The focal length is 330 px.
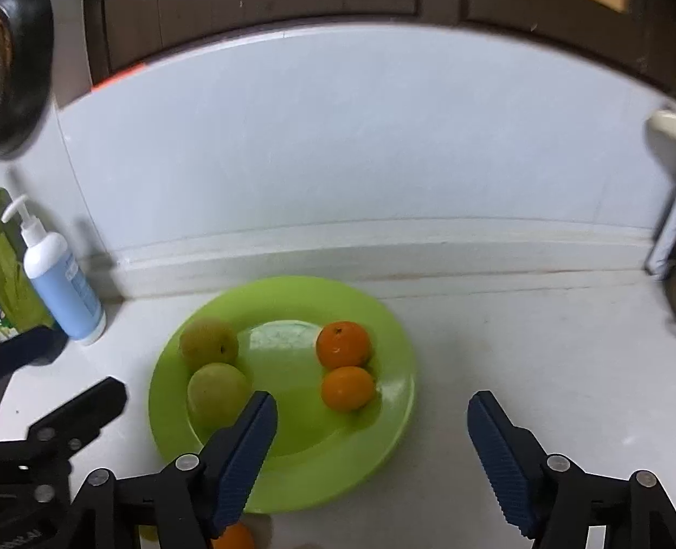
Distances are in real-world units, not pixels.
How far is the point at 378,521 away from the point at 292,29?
36.6cm

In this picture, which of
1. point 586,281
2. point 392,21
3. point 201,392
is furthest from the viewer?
point 586,281

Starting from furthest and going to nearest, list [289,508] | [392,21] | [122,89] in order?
[392,21], [122,89], [289,508]

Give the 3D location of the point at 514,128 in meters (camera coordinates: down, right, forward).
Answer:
(-0.140, 0.159, 0.258)

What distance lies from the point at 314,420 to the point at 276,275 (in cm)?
16.6

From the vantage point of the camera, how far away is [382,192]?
308 millimetres

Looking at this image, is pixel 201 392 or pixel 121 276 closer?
pixel 201 392

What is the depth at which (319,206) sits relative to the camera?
12.49 inches

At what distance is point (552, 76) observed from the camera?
0.219 metres

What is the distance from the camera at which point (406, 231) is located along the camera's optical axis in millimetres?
329

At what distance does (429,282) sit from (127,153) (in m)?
0.342

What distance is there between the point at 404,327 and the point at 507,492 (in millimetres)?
234

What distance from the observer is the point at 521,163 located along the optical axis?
11.03 inches

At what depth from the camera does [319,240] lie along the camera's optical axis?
33.3 cm

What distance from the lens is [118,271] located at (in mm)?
344

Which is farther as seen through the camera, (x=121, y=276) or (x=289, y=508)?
(x=121, y=276)

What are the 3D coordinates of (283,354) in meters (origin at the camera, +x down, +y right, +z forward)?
(0.068, -0.047, 0.279)

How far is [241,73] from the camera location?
234 millimetres

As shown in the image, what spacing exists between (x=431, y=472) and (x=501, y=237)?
24.5 cm

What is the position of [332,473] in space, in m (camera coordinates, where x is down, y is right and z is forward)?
(0.125, -0.006, 0.186)

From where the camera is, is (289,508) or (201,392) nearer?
(289,508)

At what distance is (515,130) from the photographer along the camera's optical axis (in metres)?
0.259

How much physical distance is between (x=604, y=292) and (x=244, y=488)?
41.8 centimetres
